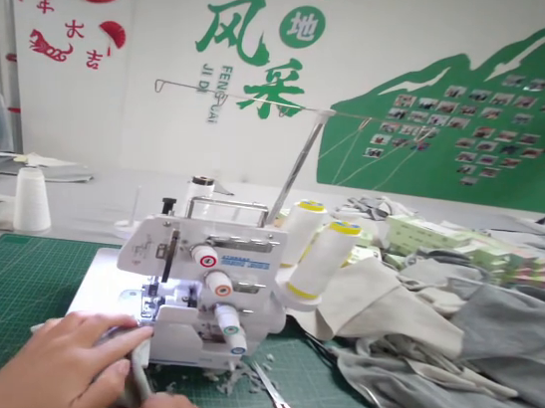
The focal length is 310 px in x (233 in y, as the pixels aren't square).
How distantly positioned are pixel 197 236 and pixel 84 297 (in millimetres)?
160

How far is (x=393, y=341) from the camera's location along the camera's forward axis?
50.1cm

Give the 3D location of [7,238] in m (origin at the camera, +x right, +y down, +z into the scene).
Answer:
(-0.515, 0.087, 0.485)

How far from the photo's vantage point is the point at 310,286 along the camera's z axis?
0.355 m

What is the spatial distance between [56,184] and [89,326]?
2.823ft

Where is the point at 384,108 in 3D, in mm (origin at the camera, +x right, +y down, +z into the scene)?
(955, -1151, 3447)

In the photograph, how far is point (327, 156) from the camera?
127.09 inches

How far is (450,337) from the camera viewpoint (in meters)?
0.480

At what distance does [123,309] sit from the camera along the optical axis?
284 mm

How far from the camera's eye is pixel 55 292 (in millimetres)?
397

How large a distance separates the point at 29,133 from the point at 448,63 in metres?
3.974

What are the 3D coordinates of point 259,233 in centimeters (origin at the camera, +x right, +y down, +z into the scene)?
(-1.4, 3.9, 31.7)

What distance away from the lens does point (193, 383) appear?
1.085 feet

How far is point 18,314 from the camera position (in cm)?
33.2

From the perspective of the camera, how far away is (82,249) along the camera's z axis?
1.750 feet

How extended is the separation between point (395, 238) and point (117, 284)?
77.8 cm

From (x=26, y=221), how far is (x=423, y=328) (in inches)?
27.93
